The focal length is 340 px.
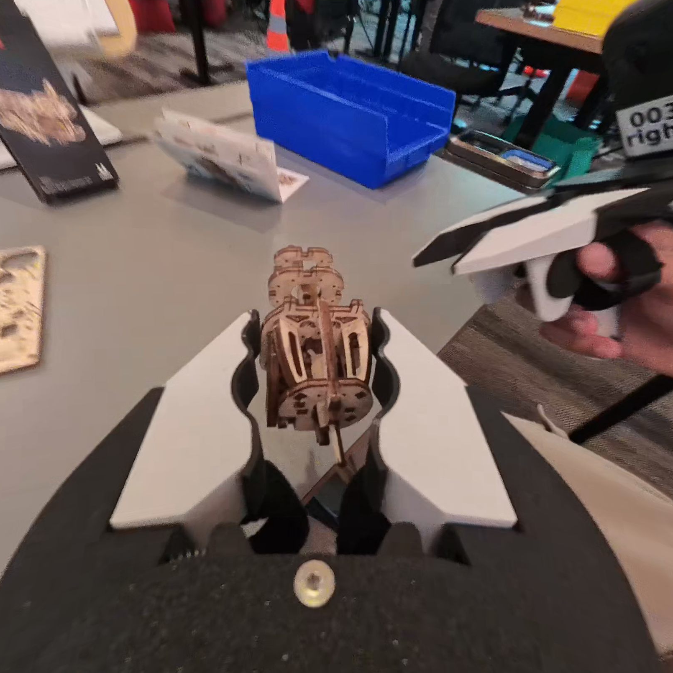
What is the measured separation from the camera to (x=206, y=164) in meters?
0.45

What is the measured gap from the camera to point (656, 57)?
0.626ft

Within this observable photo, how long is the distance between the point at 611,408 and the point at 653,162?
525mm

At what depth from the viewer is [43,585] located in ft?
0.16

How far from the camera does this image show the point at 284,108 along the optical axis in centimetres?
55.3

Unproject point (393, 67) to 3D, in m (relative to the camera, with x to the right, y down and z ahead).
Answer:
(0.563, -2.789, 3.665)

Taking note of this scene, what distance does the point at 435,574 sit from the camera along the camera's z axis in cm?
5.0

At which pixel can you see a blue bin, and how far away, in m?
(349, 121), 0.494 m

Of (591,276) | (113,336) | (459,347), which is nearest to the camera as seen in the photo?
(591,276)

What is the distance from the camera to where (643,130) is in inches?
8.51

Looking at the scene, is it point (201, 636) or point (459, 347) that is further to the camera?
point (459, 347)

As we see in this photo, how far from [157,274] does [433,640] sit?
1.287 ft

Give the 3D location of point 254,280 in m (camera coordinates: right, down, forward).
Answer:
(-0.094, -0.061, 0.372)

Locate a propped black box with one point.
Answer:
(22, 100)

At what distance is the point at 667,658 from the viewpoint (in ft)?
0.69

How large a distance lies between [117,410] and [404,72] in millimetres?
2497

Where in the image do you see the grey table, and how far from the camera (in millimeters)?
(136, 252), 375 millimeters

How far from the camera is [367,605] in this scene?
0.05 m

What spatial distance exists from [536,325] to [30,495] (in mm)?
1522

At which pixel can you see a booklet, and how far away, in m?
[222, 160], 0.413 m

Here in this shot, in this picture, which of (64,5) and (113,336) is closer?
(113,336)
